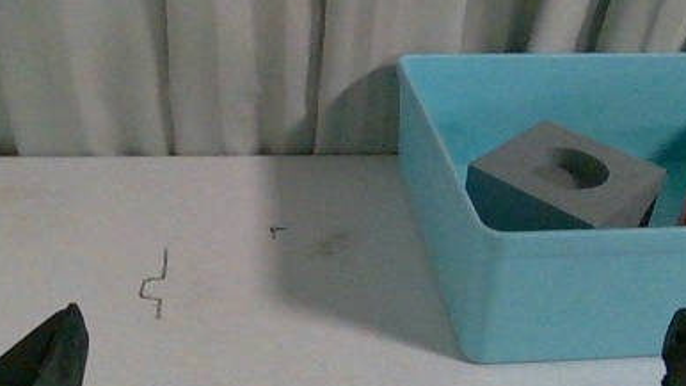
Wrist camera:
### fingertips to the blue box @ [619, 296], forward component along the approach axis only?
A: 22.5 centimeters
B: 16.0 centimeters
A

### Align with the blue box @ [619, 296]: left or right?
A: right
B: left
A

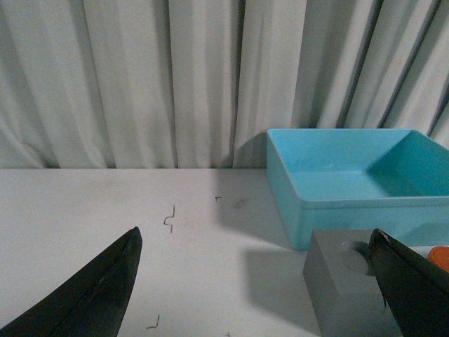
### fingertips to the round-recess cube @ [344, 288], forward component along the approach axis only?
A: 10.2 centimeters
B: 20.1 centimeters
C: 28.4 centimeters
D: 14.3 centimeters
A

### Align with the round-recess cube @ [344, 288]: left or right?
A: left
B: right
B

